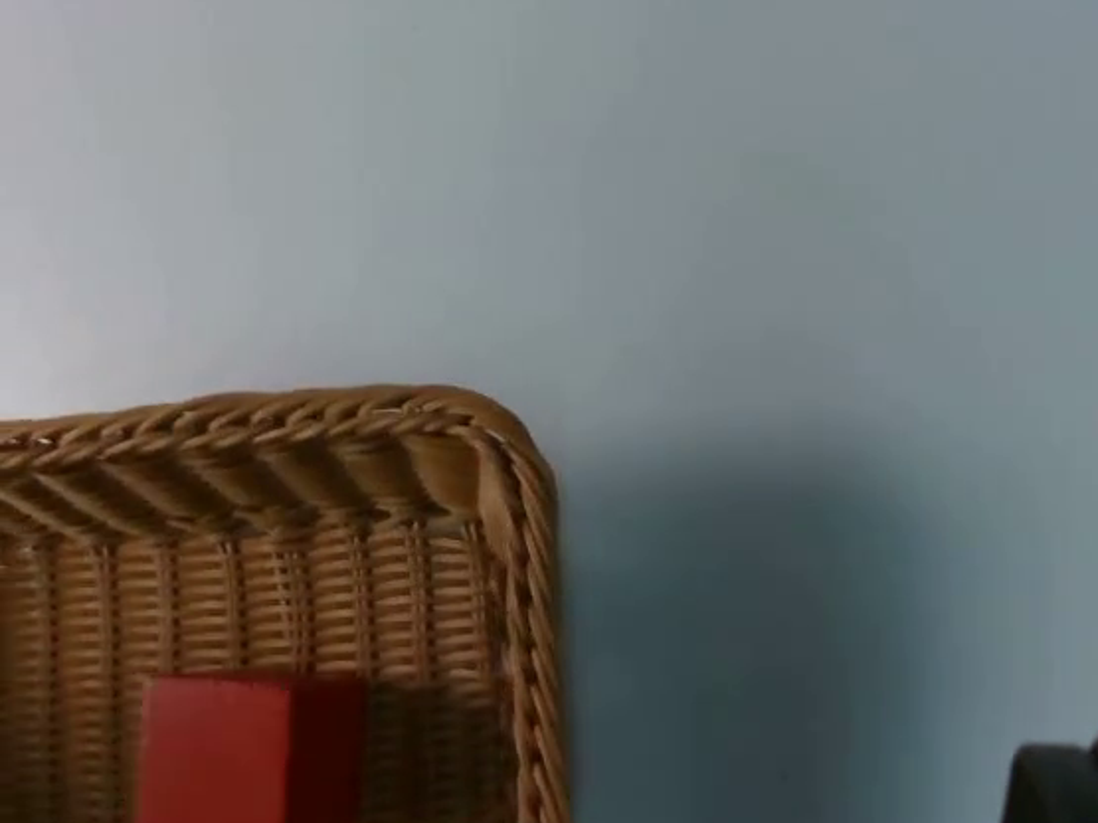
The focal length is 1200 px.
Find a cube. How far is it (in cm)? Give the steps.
Location: (252, 758)
Endpoints: (139, 755), (360, 767)
Apparent size = √((360 - 139)² + (767 - 755)²) = 221 px
Actual size ≈ 7.3 cm
Distance from the camera = focal length · actual size / apparent size = 1200 · 7.3 / 221 = 39.6 cm
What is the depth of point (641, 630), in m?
0.436
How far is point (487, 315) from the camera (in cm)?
46.2
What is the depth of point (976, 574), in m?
0.415
